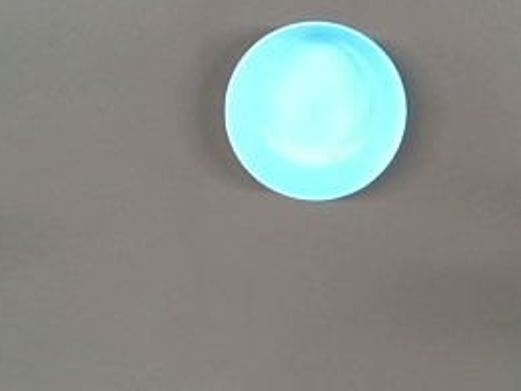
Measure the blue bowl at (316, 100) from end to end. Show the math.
Actual size ≈ 12.1 cm
Opposite edges: (226, 111), (406, 111)
Size in pixels = 406 - 226 = 180 px
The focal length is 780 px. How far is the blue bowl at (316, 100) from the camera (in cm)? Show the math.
Distance from the camera = focal length × actual size / size in pixels = 780 × 12.1 / 180 = 52.4 cm
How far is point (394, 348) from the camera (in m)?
0.579
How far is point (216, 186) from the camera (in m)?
0.558
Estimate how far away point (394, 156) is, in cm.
51.5
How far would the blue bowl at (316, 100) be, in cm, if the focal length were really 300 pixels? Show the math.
Distance from the camera = focal length × actual size / size in pixels = 300 × 12.1 / 180 = 20.2 cm
